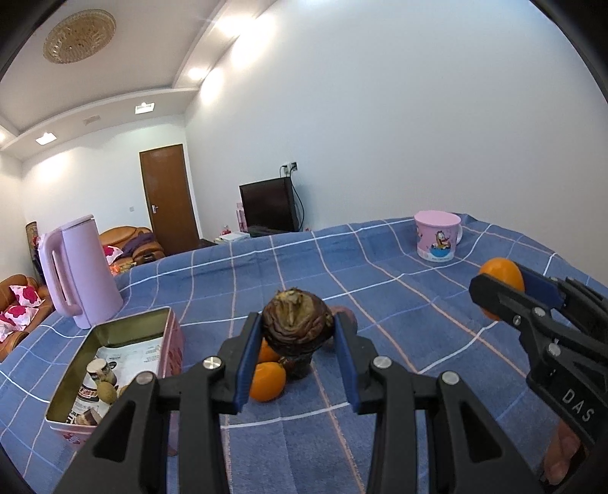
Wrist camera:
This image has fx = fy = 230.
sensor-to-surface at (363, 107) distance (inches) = 42.5
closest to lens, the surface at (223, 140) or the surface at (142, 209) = surface at (223, 140)
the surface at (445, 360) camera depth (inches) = 7.1
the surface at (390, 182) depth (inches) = 45.3
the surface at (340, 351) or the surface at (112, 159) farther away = surface at (112, 159)
